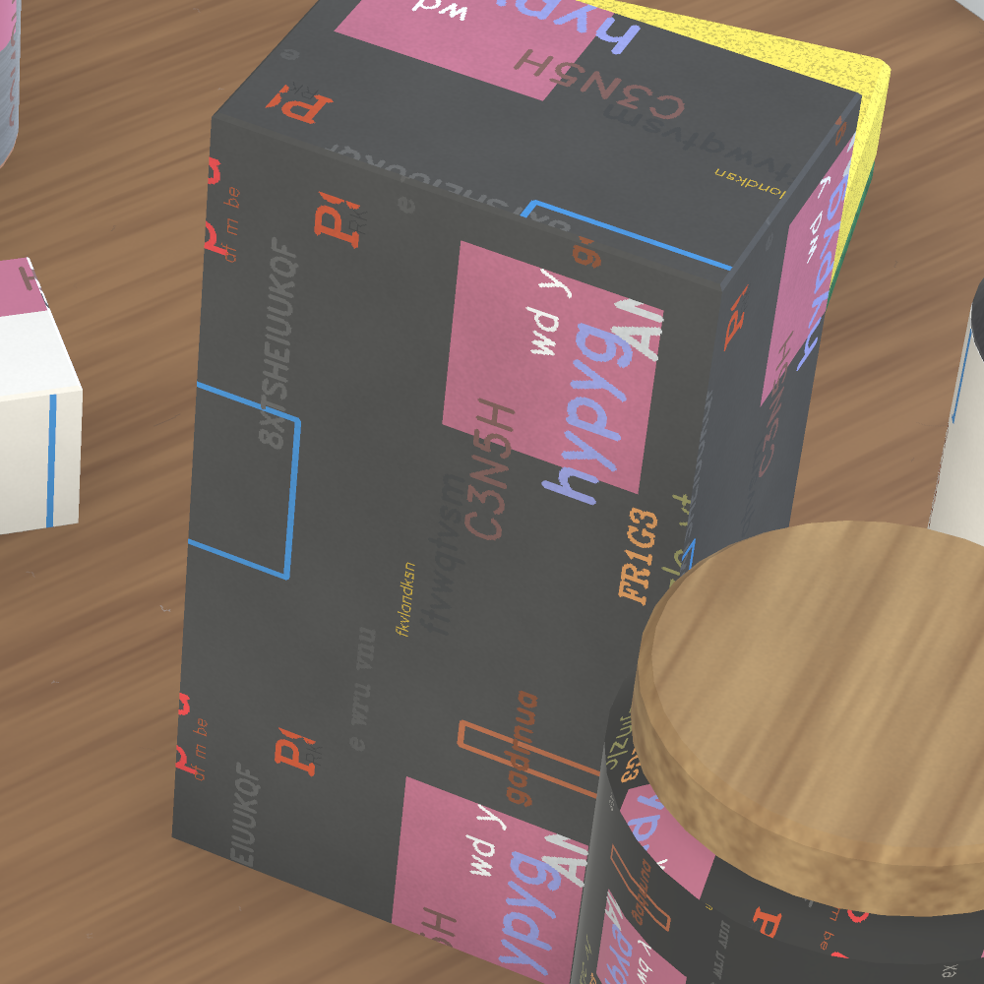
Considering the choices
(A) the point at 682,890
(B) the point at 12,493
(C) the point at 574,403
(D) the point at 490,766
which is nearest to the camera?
(A) the point at 682,890

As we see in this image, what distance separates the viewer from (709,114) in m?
0.77

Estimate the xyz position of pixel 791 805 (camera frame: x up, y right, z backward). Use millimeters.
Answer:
(-48, 46, -686)

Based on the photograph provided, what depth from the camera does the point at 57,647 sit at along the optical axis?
2.996 ft

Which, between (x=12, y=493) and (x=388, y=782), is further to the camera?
(x=12, y=493)

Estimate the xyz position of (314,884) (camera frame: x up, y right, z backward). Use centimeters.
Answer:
(-7.6, -3.4, -86.4)

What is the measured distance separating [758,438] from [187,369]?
22.1cm

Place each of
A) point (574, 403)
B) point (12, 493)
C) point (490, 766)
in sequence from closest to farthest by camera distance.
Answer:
point (574, 403) → point (490, 766) → point (12, 493)

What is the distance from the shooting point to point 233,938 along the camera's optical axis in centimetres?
85.5

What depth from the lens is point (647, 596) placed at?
2.568 feet

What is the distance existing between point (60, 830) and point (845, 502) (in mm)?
199

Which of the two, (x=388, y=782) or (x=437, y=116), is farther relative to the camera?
(x=388, y=782)

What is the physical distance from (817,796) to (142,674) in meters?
0.25

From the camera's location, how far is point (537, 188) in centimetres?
75.3

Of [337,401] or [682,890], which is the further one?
[337,401]

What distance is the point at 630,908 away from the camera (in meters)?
0.71

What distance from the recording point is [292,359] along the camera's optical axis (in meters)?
0.79

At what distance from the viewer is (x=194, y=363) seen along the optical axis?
988mm

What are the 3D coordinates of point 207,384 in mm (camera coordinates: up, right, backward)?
(19, -51, -798)

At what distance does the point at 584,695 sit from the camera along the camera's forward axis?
803 mm

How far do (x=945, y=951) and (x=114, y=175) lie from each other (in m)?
0.41

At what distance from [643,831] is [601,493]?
86mm

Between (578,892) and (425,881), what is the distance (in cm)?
3.3
